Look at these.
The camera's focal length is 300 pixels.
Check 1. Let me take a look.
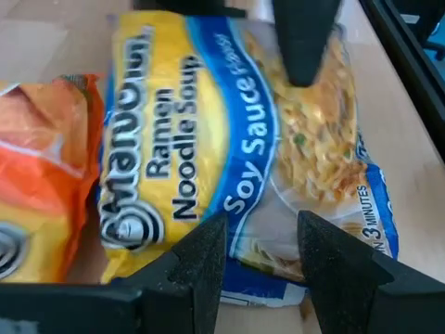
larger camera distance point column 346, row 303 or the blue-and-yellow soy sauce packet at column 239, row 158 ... the blue-and-yellow soy sauce packet at column 239, row 158
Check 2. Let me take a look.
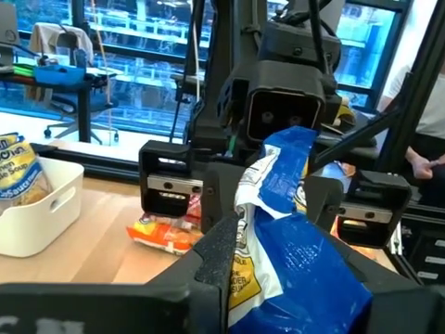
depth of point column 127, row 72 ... 305.9 centimetres
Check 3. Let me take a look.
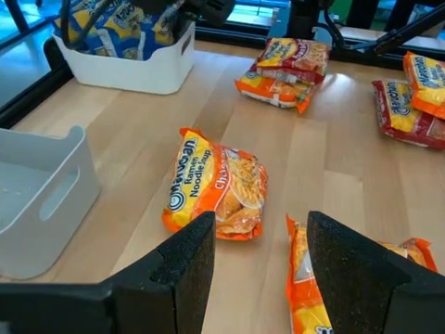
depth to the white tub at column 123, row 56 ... 45.4 centimetres
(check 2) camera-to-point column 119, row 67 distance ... 304.9 centimetres
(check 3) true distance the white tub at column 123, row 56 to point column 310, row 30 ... 33.9 centimetres
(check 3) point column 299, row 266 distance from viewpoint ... 25.7 centimetres
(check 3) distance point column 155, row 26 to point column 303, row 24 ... 27.9 centimetres
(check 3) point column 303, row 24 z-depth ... 54.5 centimetres
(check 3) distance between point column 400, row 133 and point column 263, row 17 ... 42.6 centimetres
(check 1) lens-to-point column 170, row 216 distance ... 10.0 centimetres
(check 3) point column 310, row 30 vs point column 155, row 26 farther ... point column 310, row 30
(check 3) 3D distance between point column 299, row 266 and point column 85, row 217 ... 22.5 centimetres
